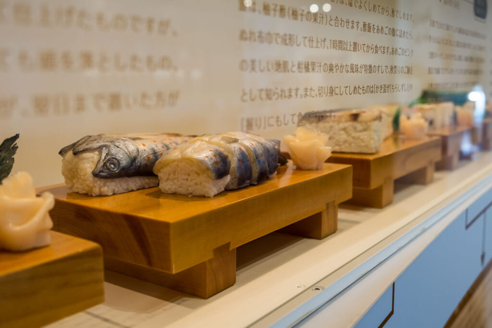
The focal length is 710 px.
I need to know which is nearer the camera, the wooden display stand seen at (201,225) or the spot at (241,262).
the wooden display stand seen at (201,225)
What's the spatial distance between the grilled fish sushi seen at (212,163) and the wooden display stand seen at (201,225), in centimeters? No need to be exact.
6 centimetres
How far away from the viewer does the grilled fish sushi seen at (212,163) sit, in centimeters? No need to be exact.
63 centimetres
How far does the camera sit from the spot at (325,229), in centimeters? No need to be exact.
80 centimetres
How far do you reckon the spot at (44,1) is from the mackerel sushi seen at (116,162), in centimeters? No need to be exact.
15 centimetres
